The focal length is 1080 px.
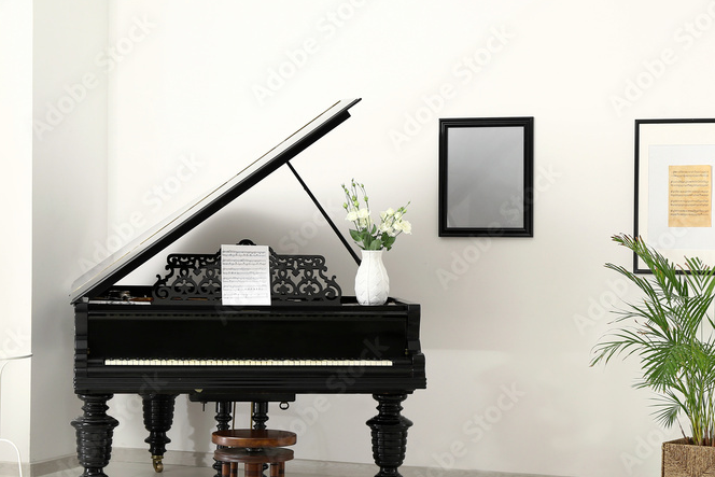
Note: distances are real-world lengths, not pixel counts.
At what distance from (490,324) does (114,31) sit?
2.97 metres

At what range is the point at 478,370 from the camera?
603cm

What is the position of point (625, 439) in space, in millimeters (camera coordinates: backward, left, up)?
(-5788, -1439, -1082)

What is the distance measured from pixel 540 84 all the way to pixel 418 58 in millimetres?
713

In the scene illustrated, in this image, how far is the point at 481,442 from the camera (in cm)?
603

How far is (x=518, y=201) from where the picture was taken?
5970 millimetres

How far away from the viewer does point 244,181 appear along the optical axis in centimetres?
496

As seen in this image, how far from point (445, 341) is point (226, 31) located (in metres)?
2.28

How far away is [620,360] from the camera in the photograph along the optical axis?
5.81 m

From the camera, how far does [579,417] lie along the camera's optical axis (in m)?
5.86

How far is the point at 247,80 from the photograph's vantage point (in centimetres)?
652

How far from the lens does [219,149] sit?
6.59m

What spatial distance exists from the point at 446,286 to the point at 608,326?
92 cm

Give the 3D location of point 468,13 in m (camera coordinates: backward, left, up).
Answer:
(-6.08, -0.62, 1.26)

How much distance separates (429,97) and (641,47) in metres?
1.19

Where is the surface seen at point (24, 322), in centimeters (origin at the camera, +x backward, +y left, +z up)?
(-618, 189, -48)

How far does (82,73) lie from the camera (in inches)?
259

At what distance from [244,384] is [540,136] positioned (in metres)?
2.18
